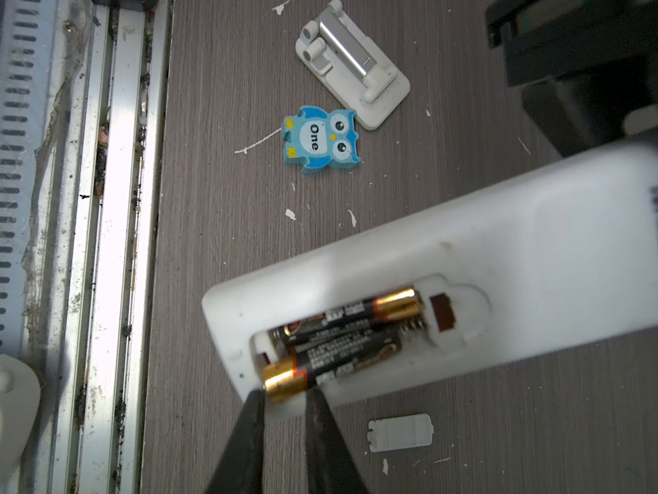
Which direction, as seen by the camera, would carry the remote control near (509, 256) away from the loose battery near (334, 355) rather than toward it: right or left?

Right.

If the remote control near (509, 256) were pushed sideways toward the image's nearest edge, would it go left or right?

Right.

